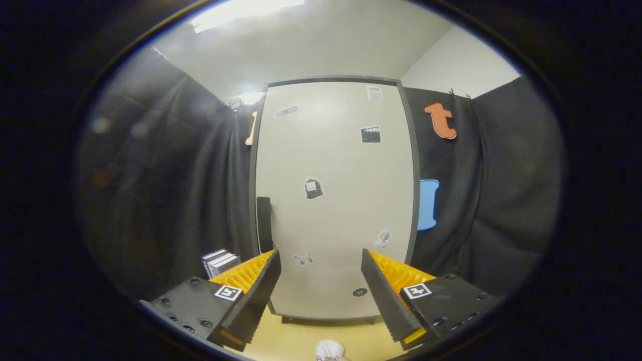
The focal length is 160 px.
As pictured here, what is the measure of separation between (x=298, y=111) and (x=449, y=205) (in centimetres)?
95.6

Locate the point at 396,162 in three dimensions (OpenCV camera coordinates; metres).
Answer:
(0.154, -0.060, 0.329)

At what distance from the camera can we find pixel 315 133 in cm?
34.7

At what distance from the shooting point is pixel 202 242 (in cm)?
70.9

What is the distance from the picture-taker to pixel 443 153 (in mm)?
763

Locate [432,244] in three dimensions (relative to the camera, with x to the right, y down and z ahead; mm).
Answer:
(662, 408, 794)

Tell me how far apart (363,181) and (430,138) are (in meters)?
0.76

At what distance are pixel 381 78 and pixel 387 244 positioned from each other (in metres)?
0.48

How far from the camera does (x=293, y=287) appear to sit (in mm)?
334

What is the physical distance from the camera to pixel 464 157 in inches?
28.55

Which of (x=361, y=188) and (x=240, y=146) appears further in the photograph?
(x=240, y=146)

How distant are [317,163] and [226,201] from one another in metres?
0.87

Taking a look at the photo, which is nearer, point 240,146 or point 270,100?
point 270,100

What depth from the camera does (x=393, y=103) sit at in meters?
0.33

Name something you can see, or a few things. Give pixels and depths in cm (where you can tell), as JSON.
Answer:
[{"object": "bright lamp", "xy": [241, 11]}, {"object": "shoe cabinet", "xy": [334, 200], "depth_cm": 33.7}, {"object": "black cloth wall", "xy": [171, 190]}, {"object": "pale yellow floor", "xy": [296, 341]}, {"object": "dark vertical handle", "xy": [264, 224]}, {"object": "ceiling", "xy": [326, 45]}]

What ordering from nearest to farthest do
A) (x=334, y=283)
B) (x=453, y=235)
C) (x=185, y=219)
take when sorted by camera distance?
(x=334, y=283)
(x=185, y=219)
(x=453, y=235)

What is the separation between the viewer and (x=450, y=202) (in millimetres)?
761

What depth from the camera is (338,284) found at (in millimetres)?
329
